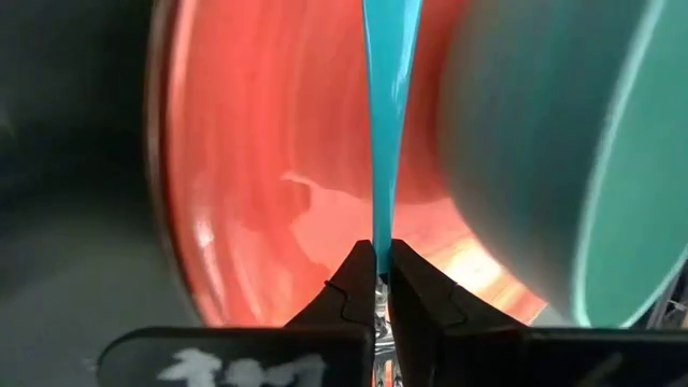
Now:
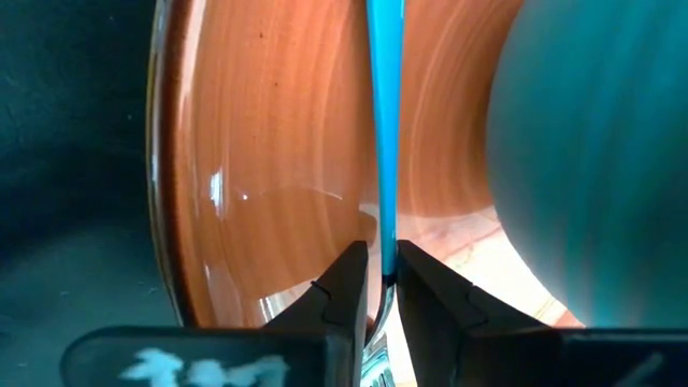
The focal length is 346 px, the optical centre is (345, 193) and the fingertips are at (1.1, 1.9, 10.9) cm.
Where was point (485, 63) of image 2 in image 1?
[431, 60]
